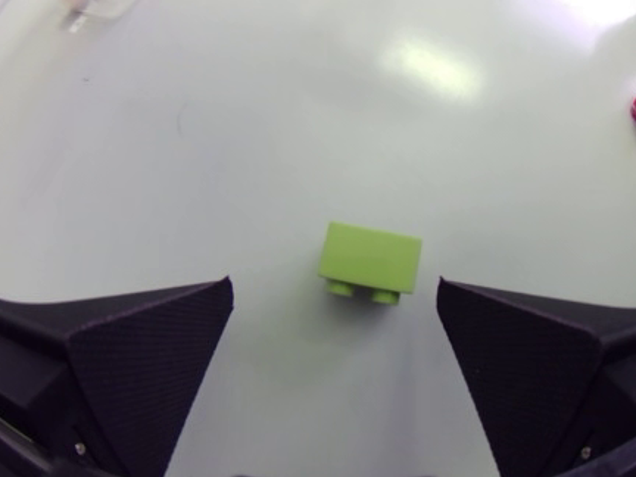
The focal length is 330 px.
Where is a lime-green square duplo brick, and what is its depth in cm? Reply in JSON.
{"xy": [368, 255], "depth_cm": 10.8}
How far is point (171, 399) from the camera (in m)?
0.063
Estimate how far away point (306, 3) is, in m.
0.179
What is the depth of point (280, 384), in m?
0.127
